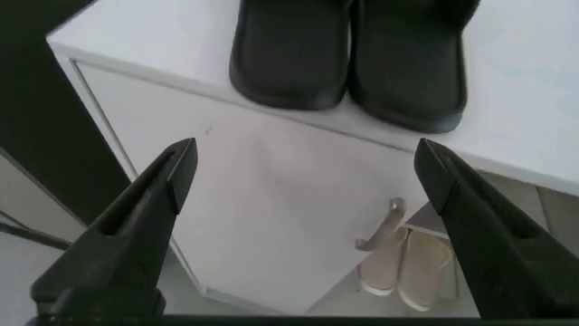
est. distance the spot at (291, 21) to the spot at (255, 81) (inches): 2.6
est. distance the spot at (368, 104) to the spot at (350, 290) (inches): 23.7
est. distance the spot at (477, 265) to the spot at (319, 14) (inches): 8.4
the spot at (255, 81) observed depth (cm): 20.5
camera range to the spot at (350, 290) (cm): 69.6
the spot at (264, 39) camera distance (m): 0.221
